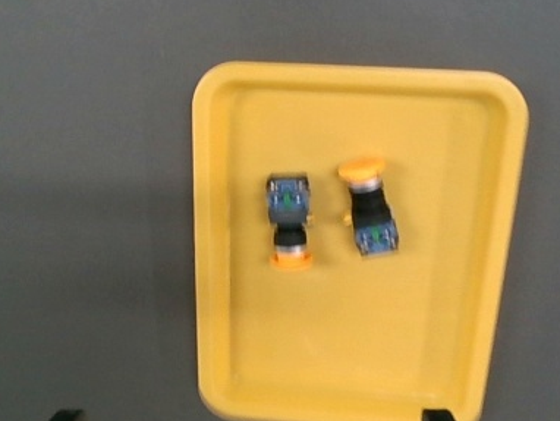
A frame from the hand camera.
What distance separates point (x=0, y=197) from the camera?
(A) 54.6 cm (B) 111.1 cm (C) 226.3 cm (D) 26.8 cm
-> A
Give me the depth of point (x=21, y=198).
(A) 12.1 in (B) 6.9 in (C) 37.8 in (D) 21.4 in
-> D
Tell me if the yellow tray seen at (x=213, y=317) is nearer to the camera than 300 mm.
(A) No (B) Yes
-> A
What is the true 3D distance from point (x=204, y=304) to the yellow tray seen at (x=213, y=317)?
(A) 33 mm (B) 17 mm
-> B
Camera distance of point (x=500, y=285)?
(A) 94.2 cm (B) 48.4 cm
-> B
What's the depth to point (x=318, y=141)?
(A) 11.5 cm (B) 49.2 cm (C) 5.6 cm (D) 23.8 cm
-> B
